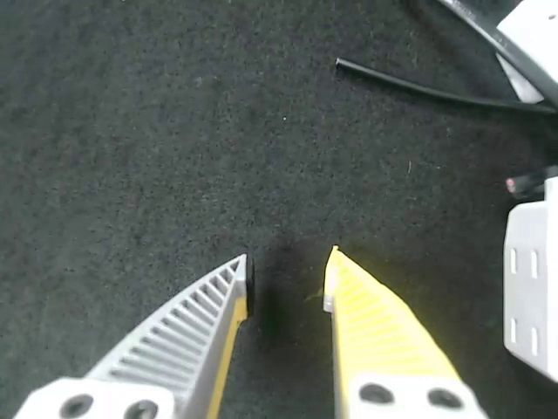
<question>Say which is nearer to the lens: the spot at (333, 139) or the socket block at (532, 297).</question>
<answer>The socket block at (532, 297)</answer>
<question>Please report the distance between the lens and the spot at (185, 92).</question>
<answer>~14.3 cm</answer>
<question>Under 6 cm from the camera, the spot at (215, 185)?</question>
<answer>No</answer>
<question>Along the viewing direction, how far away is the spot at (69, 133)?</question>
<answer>~14.3 cm</answer>
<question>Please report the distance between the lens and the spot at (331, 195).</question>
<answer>~13.8 cm</answer>
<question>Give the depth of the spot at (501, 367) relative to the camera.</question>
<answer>~13.1 cm</answer>
